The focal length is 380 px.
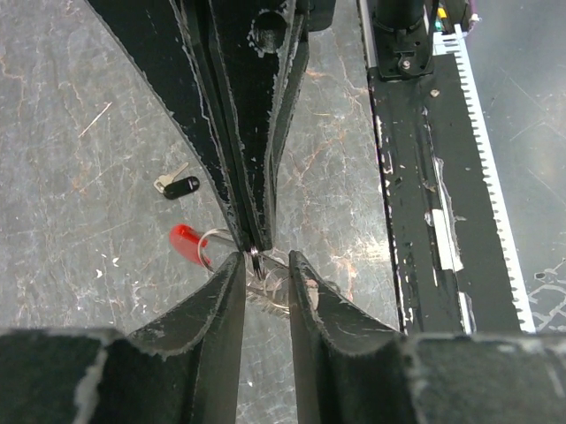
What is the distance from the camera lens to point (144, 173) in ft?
1.646

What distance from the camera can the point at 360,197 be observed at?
0.457 meters

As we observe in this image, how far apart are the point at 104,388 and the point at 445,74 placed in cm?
55.4

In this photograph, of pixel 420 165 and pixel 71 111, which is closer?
pixel 420 165

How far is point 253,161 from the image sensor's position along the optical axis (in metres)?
0.109

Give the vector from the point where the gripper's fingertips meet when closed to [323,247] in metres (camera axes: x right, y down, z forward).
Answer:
(0.053, 0.022, 0.292)

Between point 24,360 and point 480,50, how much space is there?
0.598 meters

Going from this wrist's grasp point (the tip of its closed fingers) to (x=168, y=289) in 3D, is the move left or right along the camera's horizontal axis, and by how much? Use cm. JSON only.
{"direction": "left", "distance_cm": 12.8}

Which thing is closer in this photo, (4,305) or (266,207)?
(266,207)

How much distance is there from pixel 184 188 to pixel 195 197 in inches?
0.76

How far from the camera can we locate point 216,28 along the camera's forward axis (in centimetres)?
8.3

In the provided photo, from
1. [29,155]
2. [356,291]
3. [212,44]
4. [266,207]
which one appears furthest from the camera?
[29,155]

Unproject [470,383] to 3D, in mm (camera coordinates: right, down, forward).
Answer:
(15, 14, 31)

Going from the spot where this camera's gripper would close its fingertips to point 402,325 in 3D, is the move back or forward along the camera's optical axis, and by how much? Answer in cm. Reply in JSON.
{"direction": "forward", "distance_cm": 25.6}

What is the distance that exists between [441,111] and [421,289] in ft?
0.737

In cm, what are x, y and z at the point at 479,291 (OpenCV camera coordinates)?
(20.6, 8.4, 40.4)

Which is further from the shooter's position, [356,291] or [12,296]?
[12,296]

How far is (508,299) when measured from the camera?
39.9 centimetres

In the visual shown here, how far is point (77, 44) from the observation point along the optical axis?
598 mm

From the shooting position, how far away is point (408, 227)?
438mm

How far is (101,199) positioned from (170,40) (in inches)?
18.26

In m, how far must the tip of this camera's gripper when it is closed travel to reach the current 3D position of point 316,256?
0.295

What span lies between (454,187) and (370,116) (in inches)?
5.39

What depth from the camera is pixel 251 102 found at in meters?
0.096

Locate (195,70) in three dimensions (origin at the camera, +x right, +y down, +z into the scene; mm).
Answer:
(-21, -34, 91)

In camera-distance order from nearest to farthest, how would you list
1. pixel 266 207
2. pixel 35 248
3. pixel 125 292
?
pixel 266 207, pixel 125 292, pixel 35 248

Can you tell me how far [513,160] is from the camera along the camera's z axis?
0.450m
